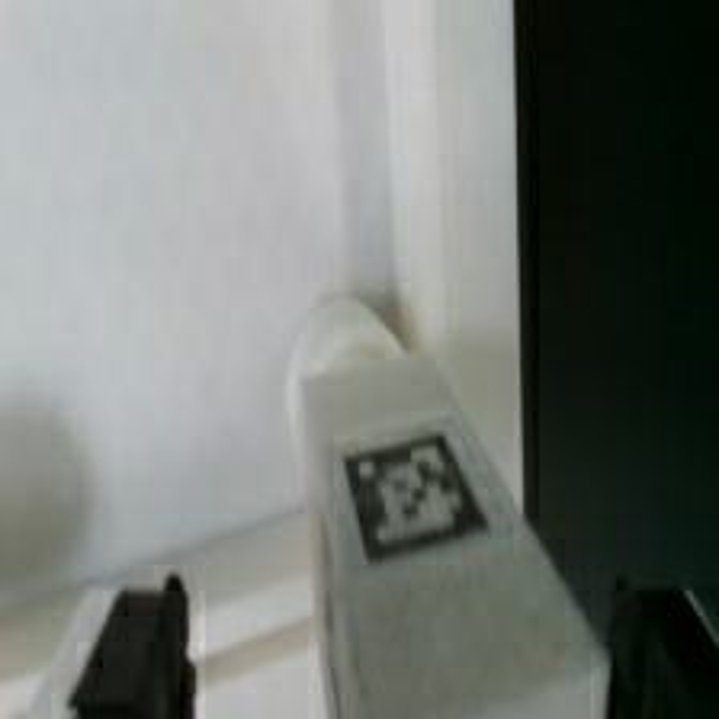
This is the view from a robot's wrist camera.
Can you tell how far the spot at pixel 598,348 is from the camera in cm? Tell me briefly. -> 17.6 centimeters or so.
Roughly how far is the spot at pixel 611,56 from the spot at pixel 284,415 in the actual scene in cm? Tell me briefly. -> Approximately 12.3 centimeters.
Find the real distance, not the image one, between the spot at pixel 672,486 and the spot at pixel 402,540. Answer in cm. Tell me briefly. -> Close to 15.5 centimeters.
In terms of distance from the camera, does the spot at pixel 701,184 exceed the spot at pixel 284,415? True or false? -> True.
